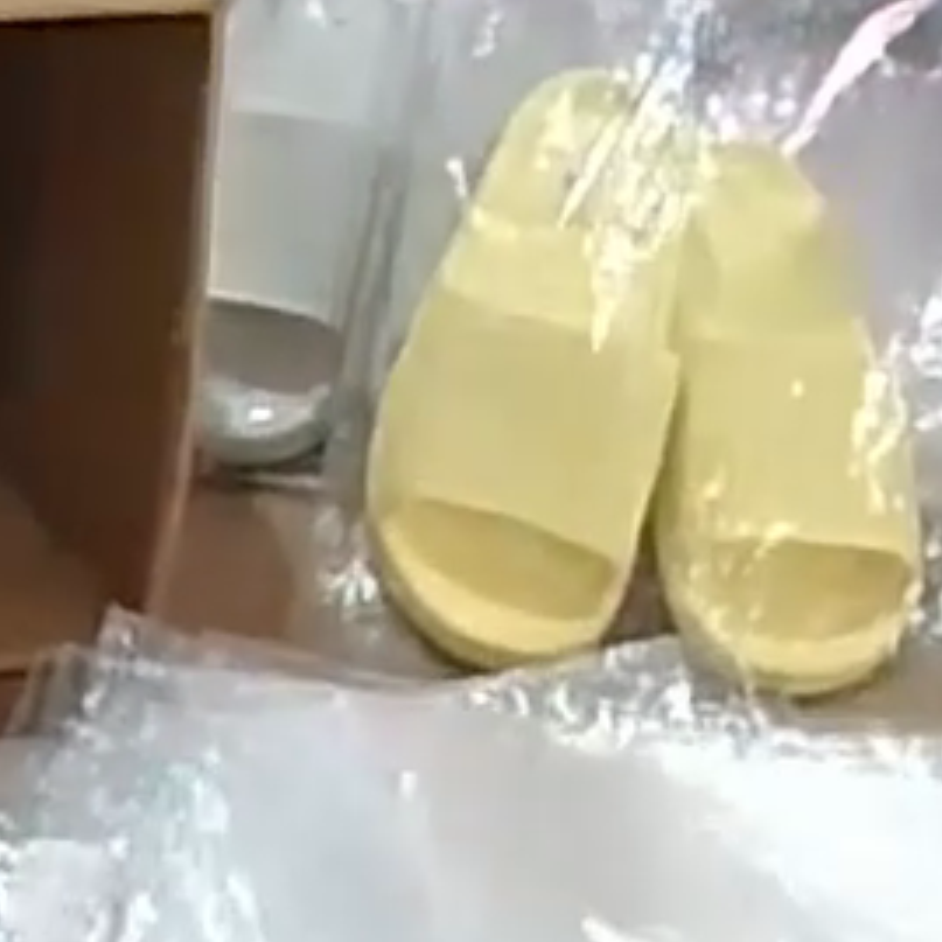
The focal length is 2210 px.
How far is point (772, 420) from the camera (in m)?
0.83
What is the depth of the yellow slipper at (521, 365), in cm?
83.1
